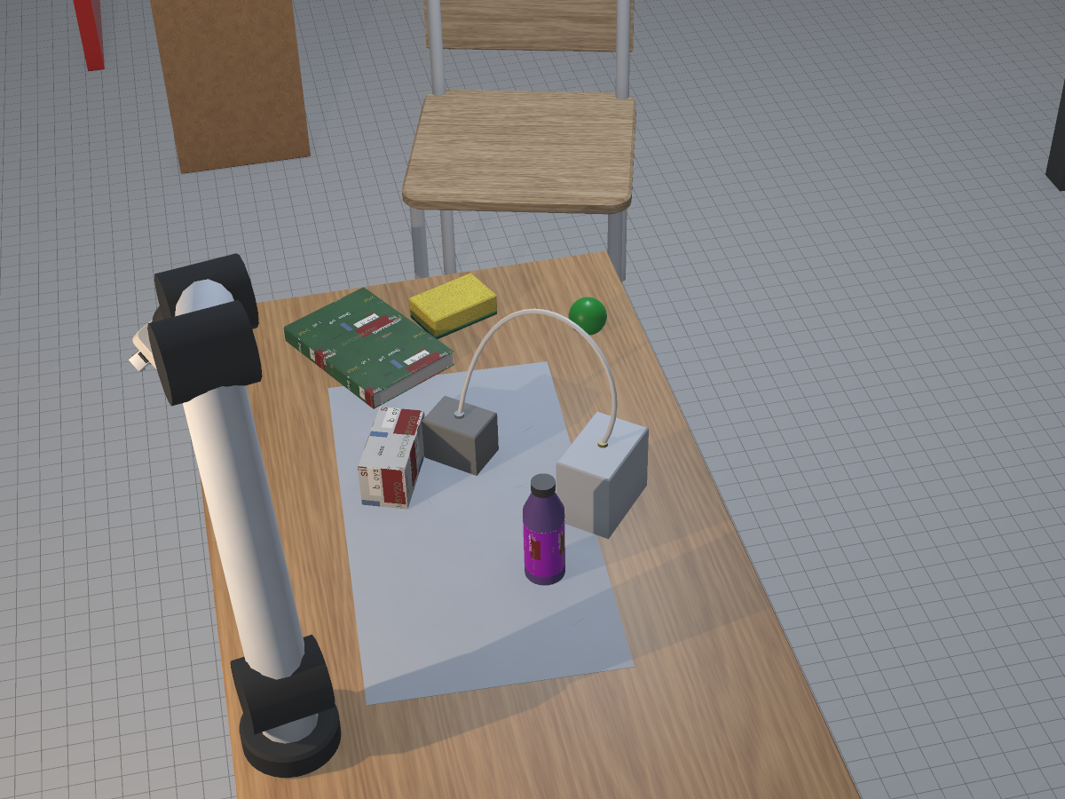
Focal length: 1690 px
### Tell me if the box @ (391, 458) is farther away than the point at (261, 769).
Options: Yes | No
Yes

### How far is the sponge @ (453, 306) from where the picture was taken?
Options: 5.10 m | 3.57 m | 2.50 m
2.50 m

### ok so the ball @ (588, 314) and the point at (618, 143), which one is further away from the camera in this shot
Options: the ball @ (588, 314) | the point at (618, 143)
the point at (618, 143)

### Which is closer to the camera if you compare the point at (441, 429) and the point at (223, 739)?
Options: the point at (223, 739) | the point at (441, 429)
the point at (441, 429)

### Where along the depth axis is the book @ (368, 347), counting from the camera?
Options: 0.68 m | 0.36 m | 1.29 m | 2.45 m
2.45 m

### Depth check: which is nearer the camera, the point at (564, 495) or the point at (993, 226)?
Options: the point at (564, 495) | the point at (993, 226)
the point at (564, 495)

### How far does the camera sit from the point at (422, 328)?
Options: 2.48 m | 3.65 m
2.48 m

